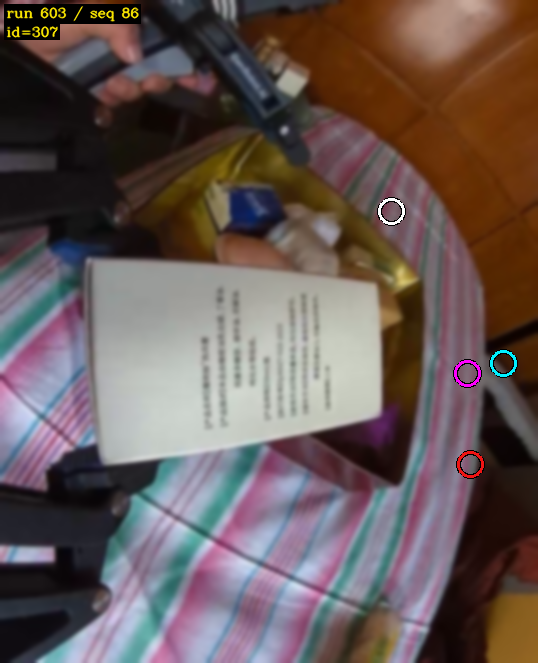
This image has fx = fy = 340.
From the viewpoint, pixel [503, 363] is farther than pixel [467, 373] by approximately 23.1 inches.
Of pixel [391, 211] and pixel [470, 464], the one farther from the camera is pixel [391, 211].
